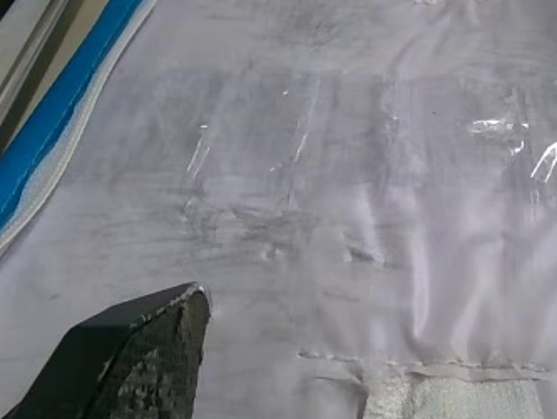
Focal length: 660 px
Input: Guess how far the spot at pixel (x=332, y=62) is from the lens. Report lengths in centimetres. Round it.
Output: 14
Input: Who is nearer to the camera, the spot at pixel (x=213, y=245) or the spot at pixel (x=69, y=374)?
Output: spot at pixel (x=69, y=374)
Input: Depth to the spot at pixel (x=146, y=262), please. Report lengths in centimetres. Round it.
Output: 11
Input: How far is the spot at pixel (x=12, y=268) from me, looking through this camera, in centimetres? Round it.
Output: 11
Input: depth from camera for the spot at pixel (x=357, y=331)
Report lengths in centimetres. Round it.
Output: 9
